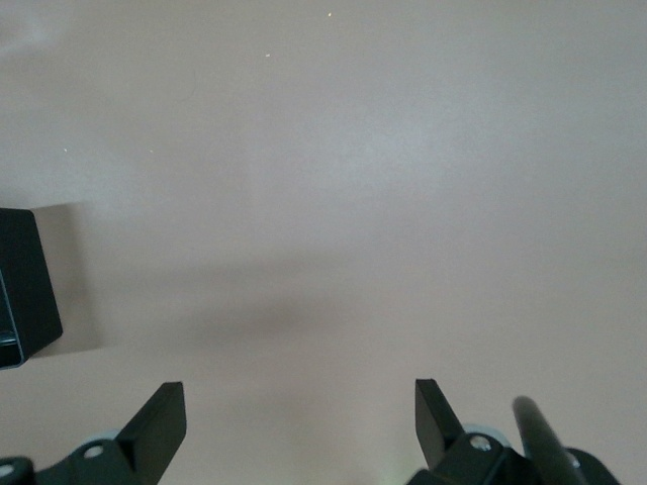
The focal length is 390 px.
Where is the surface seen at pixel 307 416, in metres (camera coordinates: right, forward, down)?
(-0.032, 0.680, 0.302)

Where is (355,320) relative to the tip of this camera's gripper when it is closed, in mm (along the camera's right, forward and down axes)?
(60, 493, 69)

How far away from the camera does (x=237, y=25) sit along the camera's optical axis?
1.979 ft

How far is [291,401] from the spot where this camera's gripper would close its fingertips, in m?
0.558

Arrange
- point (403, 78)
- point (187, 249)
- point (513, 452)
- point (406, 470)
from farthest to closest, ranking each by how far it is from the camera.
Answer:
point (406, 470) → point (187, 249) → point (403, 78) → point (513, 452)

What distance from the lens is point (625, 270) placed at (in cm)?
63.7

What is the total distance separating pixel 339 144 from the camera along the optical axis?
2.042ft

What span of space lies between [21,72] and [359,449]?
0.839 metres

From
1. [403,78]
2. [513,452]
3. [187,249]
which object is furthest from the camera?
[187,249]

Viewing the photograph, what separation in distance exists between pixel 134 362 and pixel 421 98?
2.134 ft

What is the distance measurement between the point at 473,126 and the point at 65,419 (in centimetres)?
86.1

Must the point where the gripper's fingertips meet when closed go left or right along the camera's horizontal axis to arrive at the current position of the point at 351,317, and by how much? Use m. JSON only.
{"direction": "right", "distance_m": 0.053}

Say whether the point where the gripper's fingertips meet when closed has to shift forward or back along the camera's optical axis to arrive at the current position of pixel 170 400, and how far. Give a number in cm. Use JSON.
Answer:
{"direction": "back", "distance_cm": 2.8}

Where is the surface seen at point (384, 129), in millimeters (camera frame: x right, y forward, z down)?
(93, 618, -181)

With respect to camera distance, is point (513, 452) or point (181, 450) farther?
point (181, 450)

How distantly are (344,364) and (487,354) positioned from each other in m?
0.244

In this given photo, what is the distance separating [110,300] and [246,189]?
30.2 centimetres

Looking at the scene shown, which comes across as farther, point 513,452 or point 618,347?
point 618,347

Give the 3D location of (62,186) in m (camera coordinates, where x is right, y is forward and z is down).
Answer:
(-0.435, 0.639, -0.095)

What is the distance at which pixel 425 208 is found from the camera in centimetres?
63.2

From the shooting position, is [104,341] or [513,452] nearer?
[513,452]

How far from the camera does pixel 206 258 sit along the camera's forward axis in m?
0.650

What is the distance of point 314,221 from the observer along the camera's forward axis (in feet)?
2.095

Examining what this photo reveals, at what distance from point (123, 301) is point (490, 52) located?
2.363 ft

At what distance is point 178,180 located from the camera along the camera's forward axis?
24.98 inches

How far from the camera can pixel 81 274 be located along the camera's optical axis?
657 mm

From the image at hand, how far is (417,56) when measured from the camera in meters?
0.603
